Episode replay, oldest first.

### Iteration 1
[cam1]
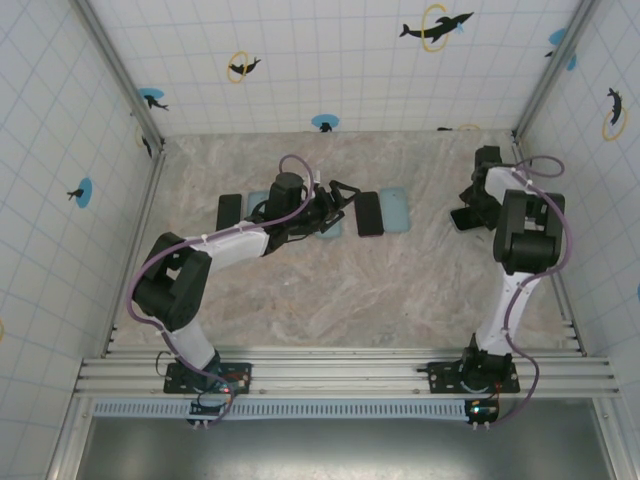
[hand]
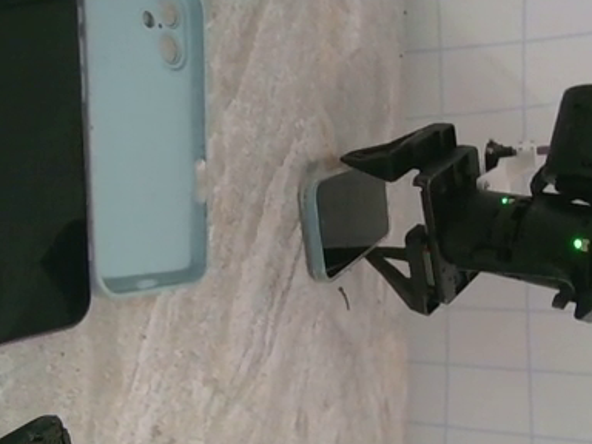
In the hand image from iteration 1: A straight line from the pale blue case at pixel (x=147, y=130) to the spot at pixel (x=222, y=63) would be 77 millimeters long.
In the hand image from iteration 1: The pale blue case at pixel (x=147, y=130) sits 291 millimeters from the camera.

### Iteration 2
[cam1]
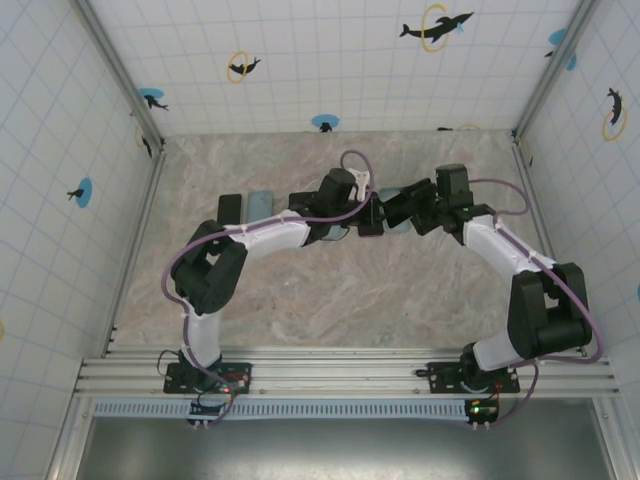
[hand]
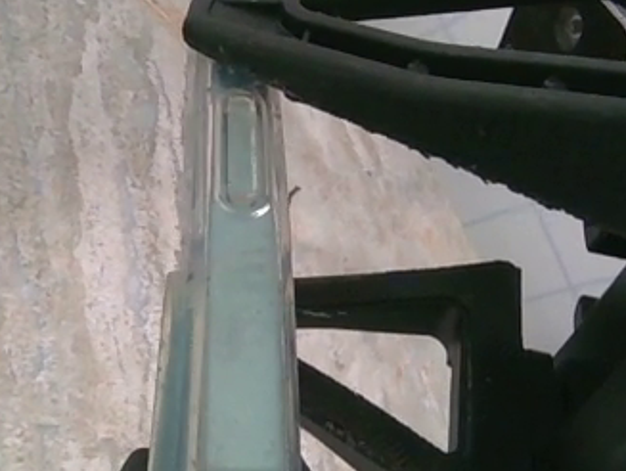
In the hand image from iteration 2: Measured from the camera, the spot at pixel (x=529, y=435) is 159 millimeters away.
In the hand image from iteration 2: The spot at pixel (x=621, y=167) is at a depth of 77 millimeters.
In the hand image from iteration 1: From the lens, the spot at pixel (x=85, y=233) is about 247 millimeters away.
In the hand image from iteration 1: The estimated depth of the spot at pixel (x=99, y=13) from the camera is 268 millimeters.
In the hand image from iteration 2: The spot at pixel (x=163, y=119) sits 324 millimeters from the camera.
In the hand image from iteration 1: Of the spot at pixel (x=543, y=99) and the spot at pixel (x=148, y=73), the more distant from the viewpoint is the spot at pixel (x=543, y=99).
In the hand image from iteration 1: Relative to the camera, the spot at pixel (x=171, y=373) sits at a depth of 301 millimeters.
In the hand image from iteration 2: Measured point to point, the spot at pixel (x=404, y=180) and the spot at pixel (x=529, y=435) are 332 millimeters apart.
